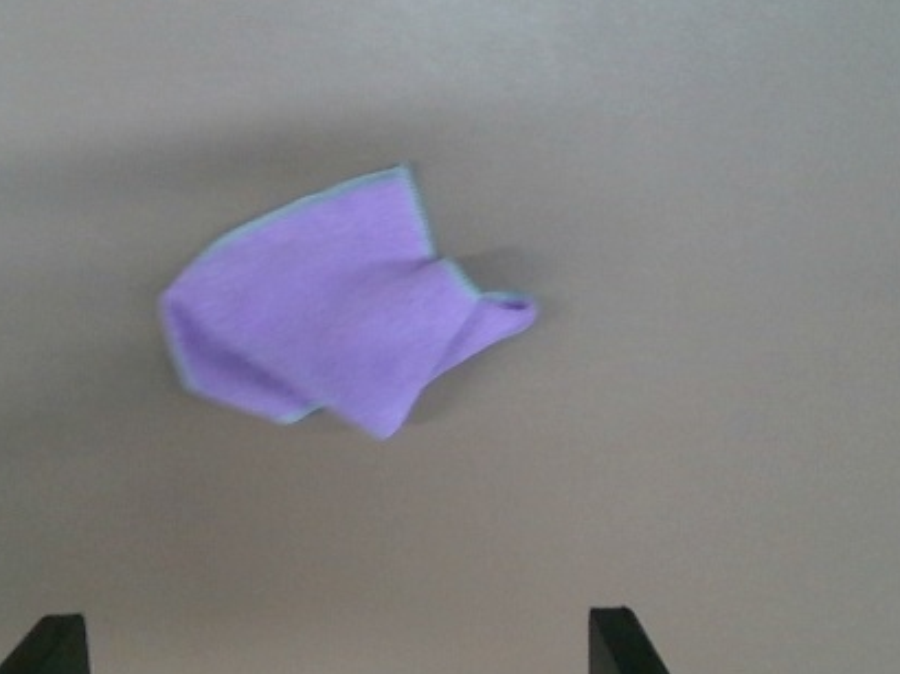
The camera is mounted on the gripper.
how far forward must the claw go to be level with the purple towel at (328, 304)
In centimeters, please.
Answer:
28.9 cm.
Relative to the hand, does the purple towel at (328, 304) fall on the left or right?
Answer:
Left.
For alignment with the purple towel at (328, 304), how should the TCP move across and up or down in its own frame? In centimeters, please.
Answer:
Left 2.3 cm; up 3.1 cm.
